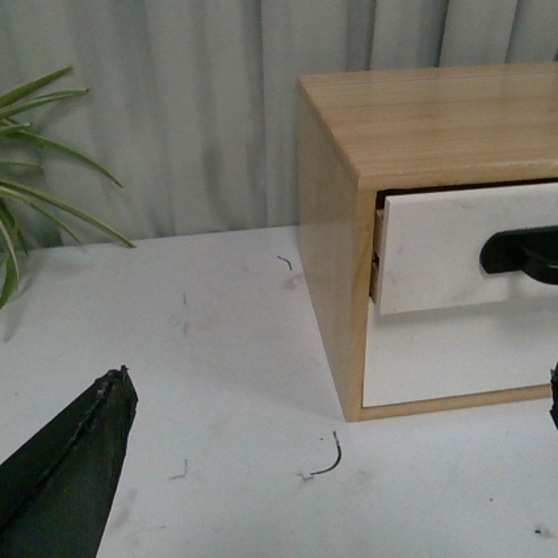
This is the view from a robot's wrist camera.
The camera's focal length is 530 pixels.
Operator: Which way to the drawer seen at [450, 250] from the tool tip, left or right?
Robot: right
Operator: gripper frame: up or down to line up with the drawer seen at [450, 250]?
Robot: down
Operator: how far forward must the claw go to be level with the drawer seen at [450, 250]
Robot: about 0.191 metres
